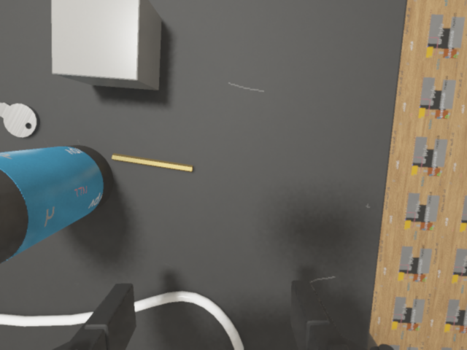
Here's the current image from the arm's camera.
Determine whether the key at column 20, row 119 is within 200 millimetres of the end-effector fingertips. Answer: Yes.
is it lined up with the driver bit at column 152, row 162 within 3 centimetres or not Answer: No.
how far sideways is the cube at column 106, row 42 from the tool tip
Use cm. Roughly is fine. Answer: 5 centimetres to the left.
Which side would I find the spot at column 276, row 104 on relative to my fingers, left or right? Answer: Right.
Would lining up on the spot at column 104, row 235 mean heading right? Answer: No.
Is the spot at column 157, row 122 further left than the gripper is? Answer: Yes.
